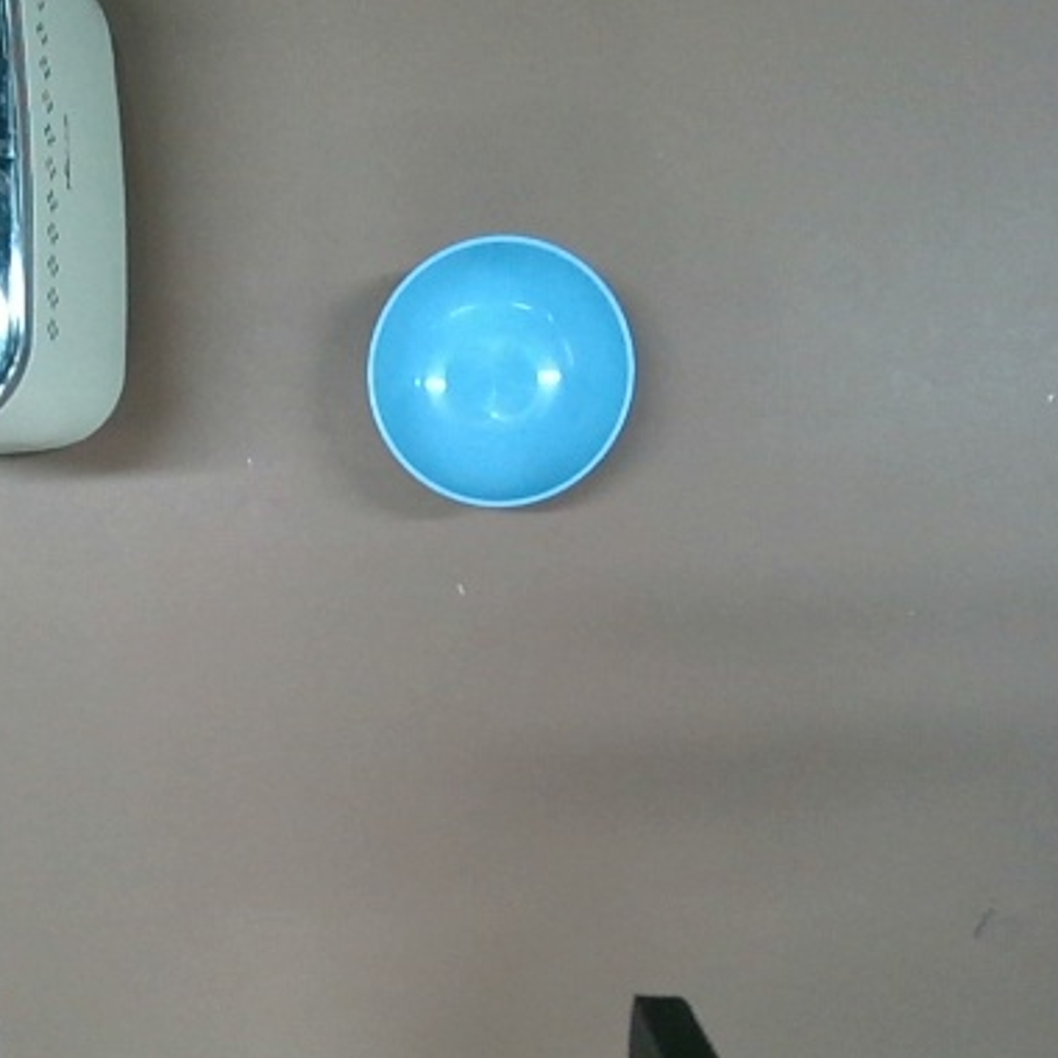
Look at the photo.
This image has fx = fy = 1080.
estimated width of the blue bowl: 14 cm
